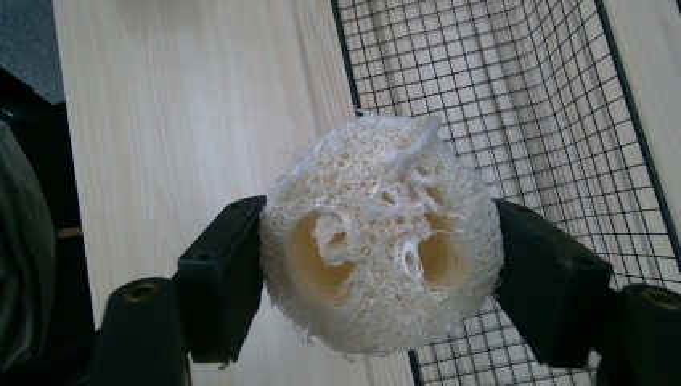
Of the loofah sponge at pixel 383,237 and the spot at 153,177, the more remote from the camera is the spot at 153,177.
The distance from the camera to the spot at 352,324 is 7.5 cm.
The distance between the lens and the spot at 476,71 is 27.5 cm.
